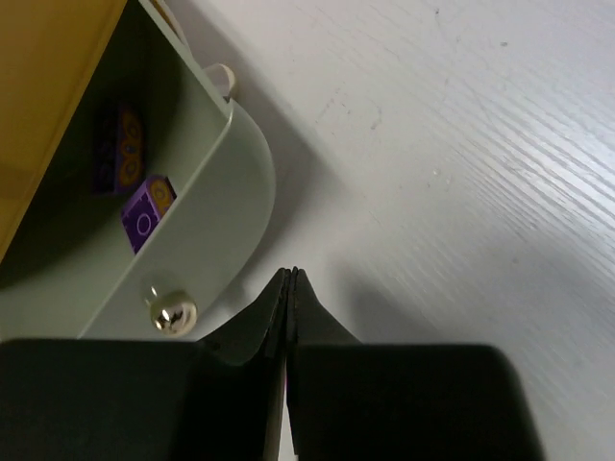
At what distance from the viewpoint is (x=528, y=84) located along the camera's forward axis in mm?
158

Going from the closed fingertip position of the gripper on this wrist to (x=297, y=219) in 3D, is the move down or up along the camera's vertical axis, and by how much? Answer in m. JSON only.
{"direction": "up", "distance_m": 0.026}

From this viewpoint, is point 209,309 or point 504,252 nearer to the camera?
point 504,252

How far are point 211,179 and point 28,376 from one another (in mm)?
112

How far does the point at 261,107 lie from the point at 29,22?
124 mm

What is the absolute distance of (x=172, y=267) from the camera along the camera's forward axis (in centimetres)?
16.6

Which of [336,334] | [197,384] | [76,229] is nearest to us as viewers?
[197,384]

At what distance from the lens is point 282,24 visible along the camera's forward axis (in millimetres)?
231

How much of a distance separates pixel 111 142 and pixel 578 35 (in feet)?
0.888

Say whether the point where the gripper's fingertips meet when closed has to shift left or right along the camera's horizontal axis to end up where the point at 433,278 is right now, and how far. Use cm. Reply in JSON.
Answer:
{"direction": "right", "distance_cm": 6.6}

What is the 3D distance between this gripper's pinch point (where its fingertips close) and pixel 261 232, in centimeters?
5.2

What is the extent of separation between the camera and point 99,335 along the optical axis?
17.2 cm

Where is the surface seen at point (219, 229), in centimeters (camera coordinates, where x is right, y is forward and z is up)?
(-3.9, 16.7, 0.3)

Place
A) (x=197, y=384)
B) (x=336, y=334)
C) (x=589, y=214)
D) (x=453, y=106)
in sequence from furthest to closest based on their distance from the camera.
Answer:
(x=453, y=106)
(x=589, y=214)
(x=336, y=334)
(x=197, y=384)

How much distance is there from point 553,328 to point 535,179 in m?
0.062

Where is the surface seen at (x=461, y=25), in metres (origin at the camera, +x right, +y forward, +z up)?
(0.071, 0.173, 0.098)

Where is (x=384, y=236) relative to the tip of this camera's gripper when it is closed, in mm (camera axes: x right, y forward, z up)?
(45, 42, 16)

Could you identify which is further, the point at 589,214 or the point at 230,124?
the point at 589,214

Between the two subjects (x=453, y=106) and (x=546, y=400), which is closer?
(x=546, y=400)

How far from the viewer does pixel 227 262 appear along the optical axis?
0.194m

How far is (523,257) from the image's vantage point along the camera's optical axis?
0.157 meters

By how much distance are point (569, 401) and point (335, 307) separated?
10.9cm

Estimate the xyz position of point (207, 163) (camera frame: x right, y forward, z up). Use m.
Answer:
(-0.035, 0.131, 0.025)

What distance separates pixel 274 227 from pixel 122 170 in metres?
0.117

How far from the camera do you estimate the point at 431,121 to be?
0.179m

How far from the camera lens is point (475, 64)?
16.9 centimetres

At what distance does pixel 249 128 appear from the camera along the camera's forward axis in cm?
13.6
